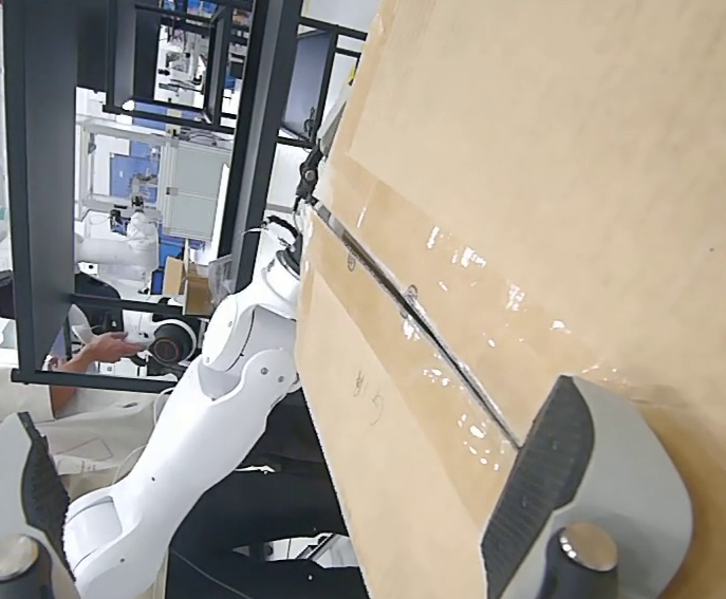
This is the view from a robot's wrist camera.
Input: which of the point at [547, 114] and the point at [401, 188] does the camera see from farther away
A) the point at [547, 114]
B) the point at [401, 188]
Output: B
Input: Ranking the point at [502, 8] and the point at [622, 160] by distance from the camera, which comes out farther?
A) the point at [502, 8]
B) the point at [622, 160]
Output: A
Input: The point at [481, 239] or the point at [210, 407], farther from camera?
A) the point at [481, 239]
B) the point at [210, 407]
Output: B
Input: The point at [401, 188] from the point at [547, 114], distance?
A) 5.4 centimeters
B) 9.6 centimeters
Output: B
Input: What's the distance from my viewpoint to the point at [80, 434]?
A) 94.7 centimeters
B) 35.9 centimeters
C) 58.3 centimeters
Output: A
